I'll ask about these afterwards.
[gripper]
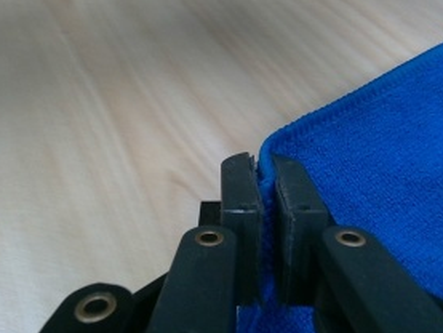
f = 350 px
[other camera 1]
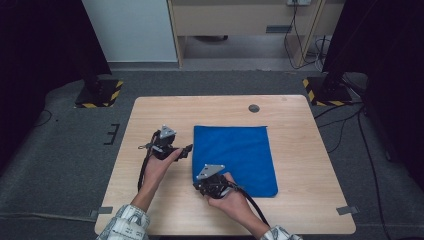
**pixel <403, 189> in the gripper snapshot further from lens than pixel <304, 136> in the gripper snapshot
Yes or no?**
no

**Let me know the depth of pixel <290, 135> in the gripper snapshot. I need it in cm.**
14.3 cm

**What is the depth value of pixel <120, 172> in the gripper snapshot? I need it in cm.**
14.8 cm

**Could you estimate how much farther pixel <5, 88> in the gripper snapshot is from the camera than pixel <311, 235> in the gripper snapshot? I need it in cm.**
10.0 cm

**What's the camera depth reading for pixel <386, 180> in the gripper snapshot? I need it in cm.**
13.0 cm

